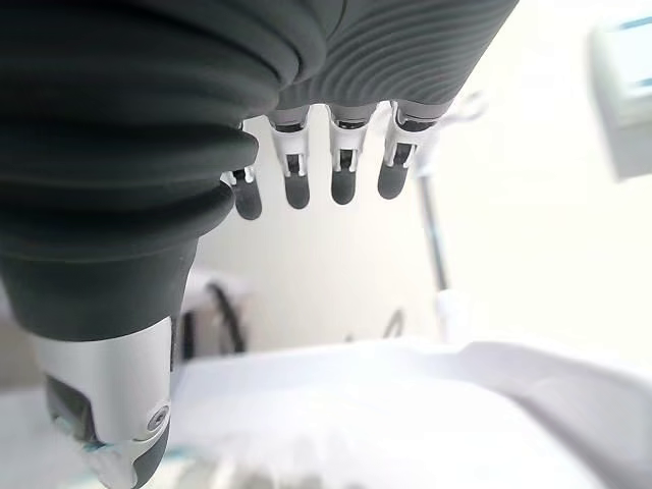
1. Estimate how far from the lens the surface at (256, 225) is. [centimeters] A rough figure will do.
It's about 68 centimeters away.
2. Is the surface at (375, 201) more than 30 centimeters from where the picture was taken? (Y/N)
Y.
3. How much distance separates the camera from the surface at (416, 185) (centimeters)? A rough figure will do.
It's roughly 58 centimeters from the lens.
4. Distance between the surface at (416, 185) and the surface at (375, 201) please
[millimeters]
That's roughly 79 millimeters.
